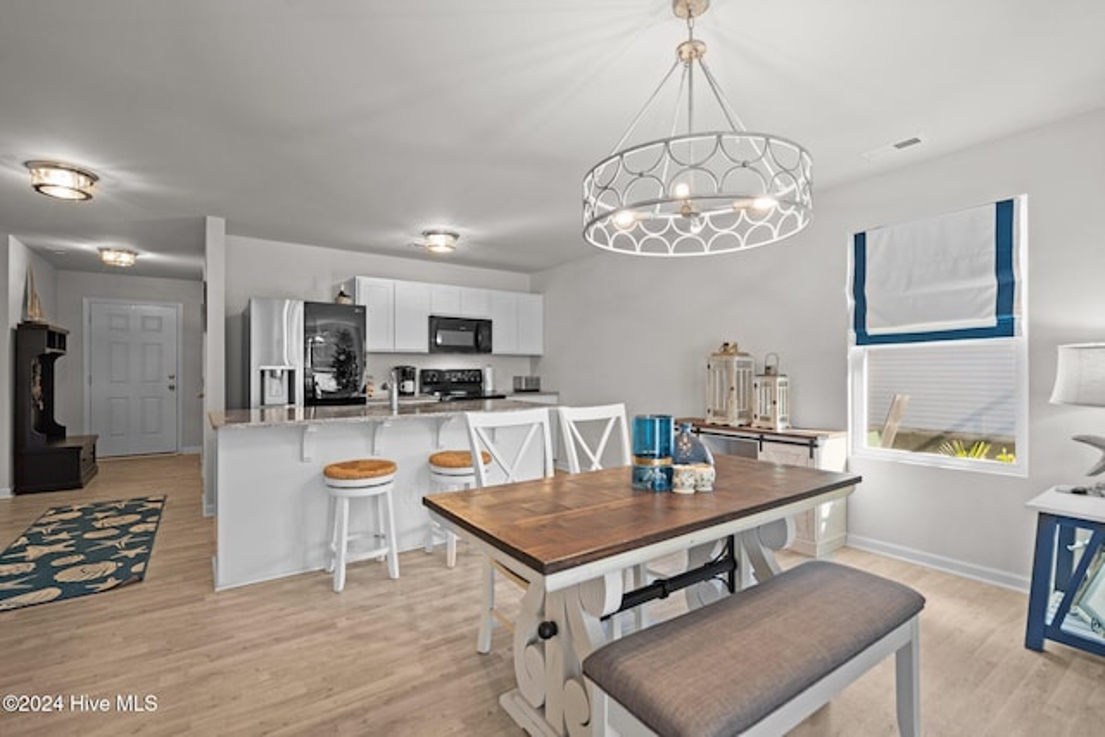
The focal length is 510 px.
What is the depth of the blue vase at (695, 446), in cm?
195.0
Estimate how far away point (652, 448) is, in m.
1.857
